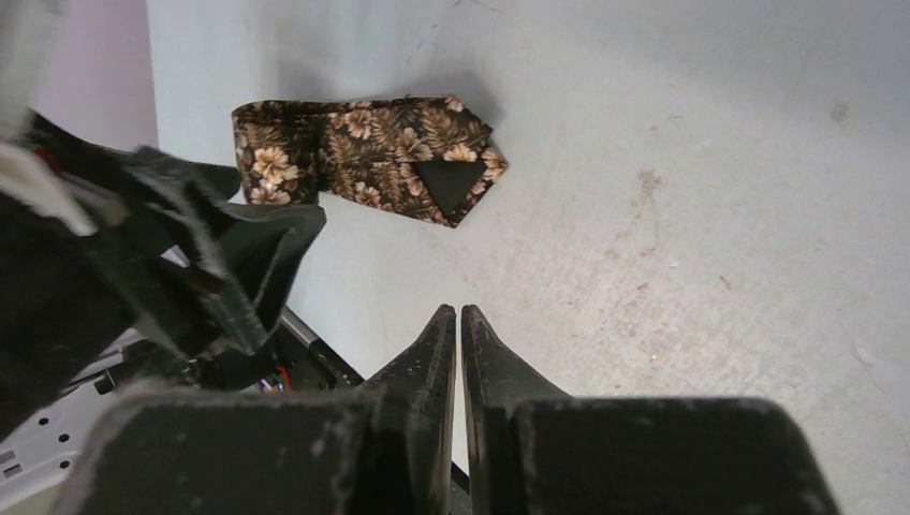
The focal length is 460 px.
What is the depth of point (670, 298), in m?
0.223
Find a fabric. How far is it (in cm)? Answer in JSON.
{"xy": [399, 155], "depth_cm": 28.4}
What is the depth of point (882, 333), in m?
0.177
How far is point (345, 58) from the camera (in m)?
0.306
